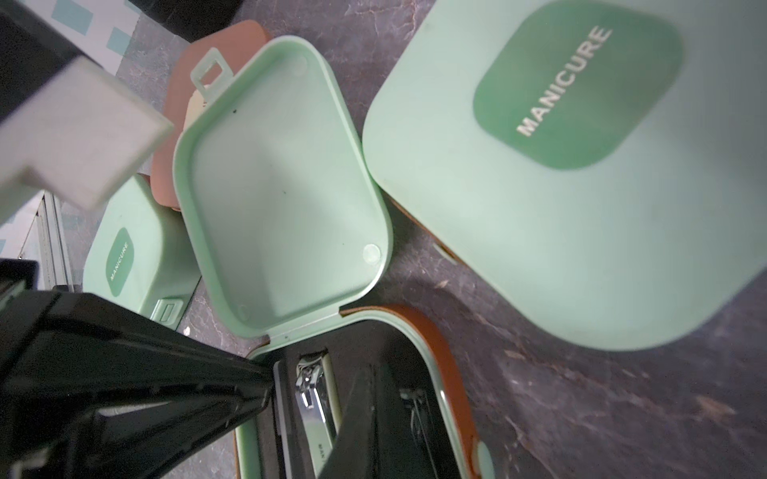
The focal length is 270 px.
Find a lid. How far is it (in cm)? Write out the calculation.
Location: (286, 216)
Opposite edges: (238, 73), (319, 319)
Apparent size = √((319 − 238)² + (319 − 73)²) = 259 px
True size ≈ 11.8 cm
Depth = focal length × true size / apparent size = 270 × 11.8 / 259 = 12.3 cm
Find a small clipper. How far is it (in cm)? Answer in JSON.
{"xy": [315, 381], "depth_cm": 11.9}
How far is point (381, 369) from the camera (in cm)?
9.0
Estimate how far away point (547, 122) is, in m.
0.075
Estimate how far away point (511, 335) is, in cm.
9.6
